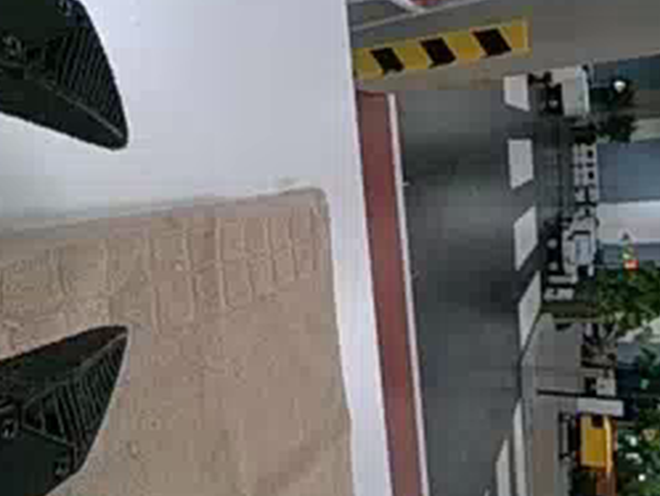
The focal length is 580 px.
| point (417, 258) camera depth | 3.41 m |
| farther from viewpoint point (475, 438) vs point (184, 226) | point (475, 438) |
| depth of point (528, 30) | 1.85 m |
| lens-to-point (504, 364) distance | 5.64 m |
